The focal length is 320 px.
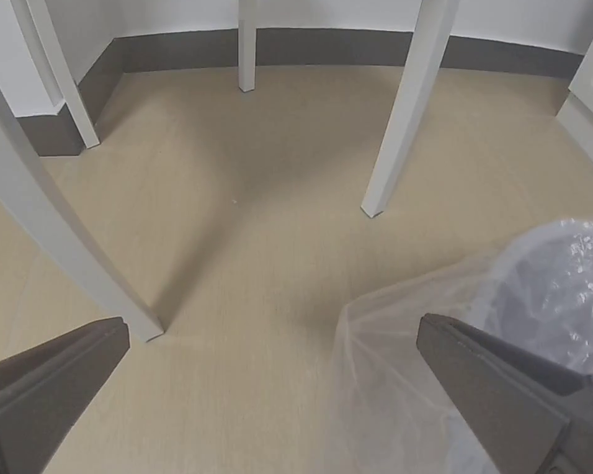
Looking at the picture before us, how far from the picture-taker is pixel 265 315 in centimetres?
37.8

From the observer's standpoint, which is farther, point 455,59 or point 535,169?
point 455,59

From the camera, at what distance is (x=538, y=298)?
0.170m

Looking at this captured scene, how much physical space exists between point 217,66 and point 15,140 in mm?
642

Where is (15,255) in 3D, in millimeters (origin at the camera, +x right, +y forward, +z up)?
(-398, 369, -48)

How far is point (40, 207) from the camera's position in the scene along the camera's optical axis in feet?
0.462

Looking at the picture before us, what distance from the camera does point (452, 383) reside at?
0.084m

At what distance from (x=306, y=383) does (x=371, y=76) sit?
2.089 ft

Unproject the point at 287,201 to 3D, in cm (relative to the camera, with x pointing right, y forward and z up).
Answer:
(-1.3, 46.6, 5.1)

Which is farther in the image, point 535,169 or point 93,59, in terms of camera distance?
point 535,169

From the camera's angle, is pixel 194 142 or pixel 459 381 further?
pixel 194 142

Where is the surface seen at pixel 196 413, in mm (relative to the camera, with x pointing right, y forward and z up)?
(-99, 315, -187)

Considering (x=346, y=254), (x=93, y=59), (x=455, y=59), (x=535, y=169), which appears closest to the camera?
(x=346, y=254)

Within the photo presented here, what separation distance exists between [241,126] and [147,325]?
37.6 centimetres

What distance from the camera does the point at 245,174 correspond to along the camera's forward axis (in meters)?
0.487

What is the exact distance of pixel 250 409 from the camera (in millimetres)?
324

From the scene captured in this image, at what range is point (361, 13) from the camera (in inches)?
23.02

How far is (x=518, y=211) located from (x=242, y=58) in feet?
1.873

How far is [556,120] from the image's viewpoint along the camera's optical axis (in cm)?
64.3

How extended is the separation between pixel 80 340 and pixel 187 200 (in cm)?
40.1

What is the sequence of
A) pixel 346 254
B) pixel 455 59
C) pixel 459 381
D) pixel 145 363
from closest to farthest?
1. pixel 459 381
2. pixel 145 363
3. pixel 346 254
4. pixel 455 59

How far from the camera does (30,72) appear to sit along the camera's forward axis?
34.0 cm

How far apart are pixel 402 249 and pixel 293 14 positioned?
524 mm
